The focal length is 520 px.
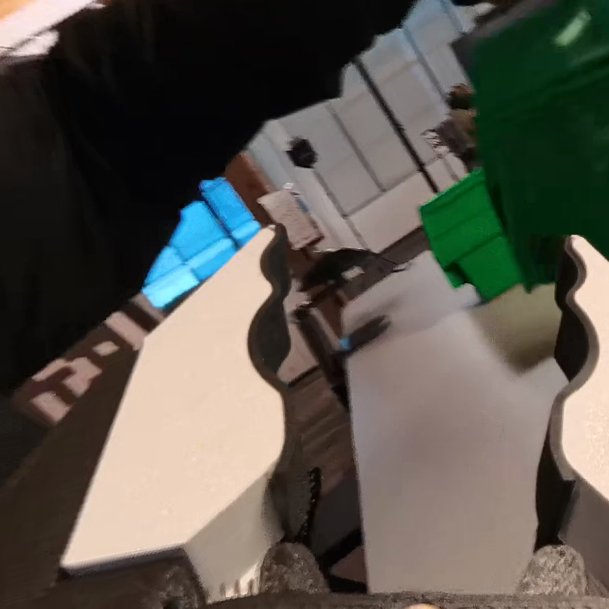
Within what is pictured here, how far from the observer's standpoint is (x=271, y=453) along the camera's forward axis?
0.076 m

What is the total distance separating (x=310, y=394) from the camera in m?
3.797

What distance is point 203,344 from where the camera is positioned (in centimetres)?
9.8

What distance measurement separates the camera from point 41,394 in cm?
76.1

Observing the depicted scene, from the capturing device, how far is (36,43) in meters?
4.182

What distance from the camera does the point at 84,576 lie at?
2.66 inches
